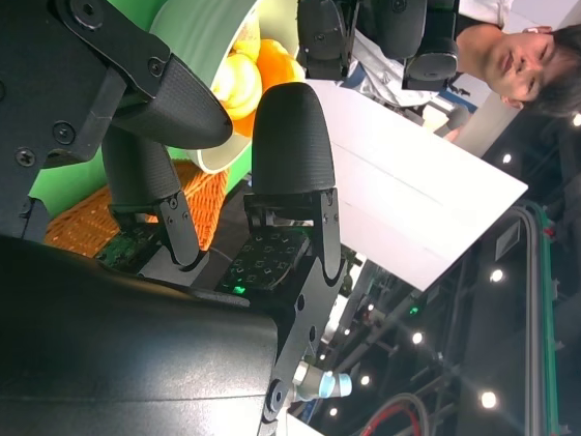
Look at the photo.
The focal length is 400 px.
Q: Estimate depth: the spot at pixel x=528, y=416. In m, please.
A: Somewhere near 2.88 m.
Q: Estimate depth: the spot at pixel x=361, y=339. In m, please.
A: Somewhere near 5.93 m.
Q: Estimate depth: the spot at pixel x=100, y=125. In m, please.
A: Somewhere near 0.07 m.
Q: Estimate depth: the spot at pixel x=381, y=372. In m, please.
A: Somewhere near 5.13 m.
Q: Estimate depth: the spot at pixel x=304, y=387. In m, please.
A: Somewhere near 1.29 m.
